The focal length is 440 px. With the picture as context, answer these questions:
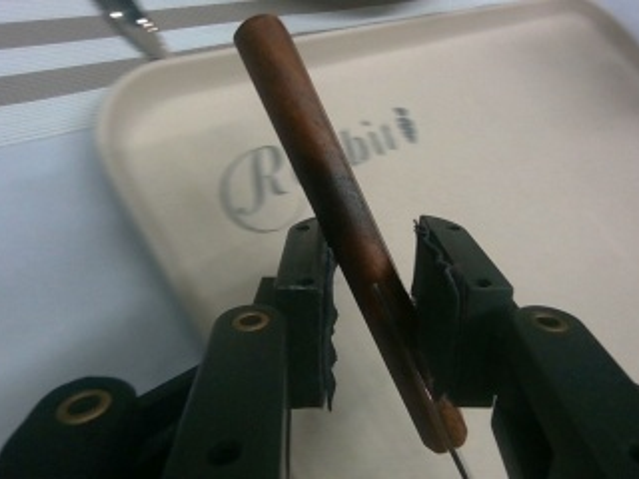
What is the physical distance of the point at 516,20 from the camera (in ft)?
0.910

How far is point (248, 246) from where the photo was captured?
0.142 metres

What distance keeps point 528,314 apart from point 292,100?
0.058 metres

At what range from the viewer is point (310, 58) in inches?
7.32

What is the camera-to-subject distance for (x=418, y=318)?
9.5cm

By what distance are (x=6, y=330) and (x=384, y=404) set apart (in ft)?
0.346

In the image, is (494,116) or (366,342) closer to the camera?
(366,342)

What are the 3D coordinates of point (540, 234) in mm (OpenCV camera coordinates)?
(103, -2, 197)

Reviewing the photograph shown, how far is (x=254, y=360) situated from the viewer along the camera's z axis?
6.4 cm

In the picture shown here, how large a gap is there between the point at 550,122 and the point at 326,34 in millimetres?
143

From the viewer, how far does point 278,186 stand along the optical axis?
156 mm

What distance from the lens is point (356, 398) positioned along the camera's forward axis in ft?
0.433

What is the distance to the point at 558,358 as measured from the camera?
0.061 meters

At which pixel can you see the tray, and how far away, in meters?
(560,150), 0.235 meters

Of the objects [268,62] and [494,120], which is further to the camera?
[494,120]

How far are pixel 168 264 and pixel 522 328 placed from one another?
0.094 metres

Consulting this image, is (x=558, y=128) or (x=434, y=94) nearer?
(x=434, y=94)

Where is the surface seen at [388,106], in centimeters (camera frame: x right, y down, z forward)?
(3.2, -6.1, 19.7)
